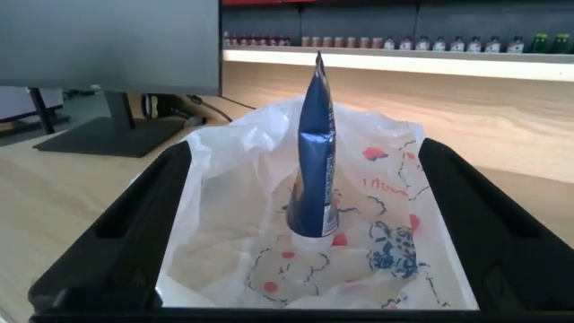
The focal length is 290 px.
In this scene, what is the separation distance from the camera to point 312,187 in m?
0.26

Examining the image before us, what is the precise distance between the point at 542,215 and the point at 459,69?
0.21 metres

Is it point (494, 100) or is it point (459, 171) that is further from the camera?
point (494, 100)

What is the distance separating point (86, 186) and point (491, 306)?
0.53 meters

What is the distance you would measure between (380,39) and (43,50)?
1.60 m

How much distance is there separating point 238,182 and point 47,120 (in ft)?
3.33

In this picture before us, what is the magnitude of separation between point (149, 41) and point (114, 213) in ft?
1.84

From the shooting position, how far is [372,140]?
359mm

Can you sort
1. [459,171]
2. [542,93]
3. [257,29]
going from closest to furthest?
[459,171] < [542,93] < [257,29]

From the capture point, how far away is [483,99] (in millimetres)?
457

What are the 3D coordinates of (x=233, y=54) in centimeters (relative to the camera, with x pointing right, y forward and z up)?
(-9.8, 53.9, 19.8)

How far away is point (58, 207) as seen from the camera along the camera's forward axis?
40.1cm

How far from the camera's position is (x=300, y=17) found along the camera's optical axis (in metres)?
1.87

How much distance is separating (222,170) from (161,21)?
0.42m

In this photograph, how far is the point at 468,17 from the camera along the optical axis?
1537 millimetres

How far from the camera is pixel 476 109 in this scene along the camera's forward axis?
46.7cm

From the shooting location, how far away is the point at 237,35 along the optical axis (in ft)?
6.75

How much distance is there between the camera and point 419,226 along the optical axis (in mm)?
272

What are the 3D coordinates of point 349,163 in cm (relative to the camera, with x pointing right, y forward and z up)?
(7.9, 37.4, -0.2)

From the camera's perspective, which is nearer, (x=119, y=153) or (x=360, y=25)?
(x=119, y=153)

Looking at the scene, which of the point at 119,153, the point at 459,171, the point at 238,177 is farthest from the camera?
the point at 119,153

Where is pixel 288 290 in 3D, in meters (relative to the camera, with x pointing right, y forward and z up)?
(0.001, 0.268, -0.117)

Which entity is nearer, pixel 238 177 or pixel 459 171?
pixel 459 171
